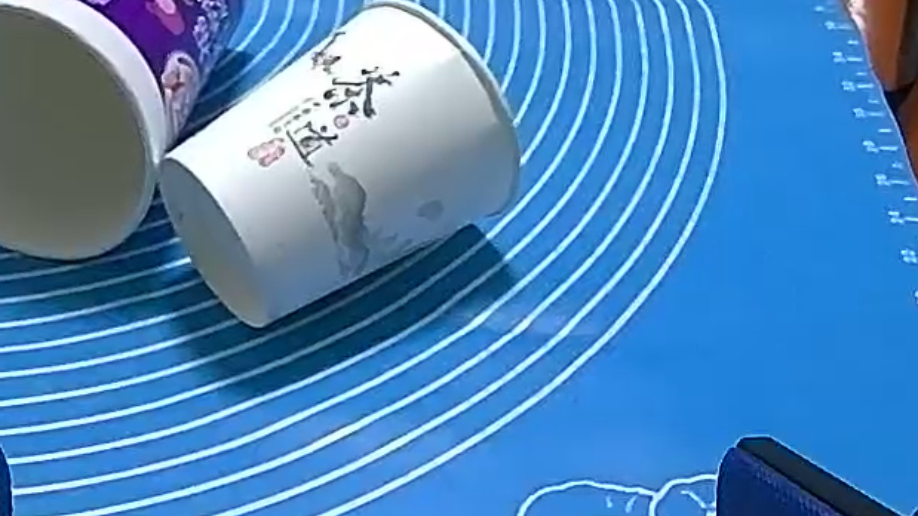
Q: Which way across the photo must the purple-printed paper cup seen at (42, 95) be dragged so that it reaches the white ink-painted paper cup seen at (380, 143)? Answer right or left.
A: right
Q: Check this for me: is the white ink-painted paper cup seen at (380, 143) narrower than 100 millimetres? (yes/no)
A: yes
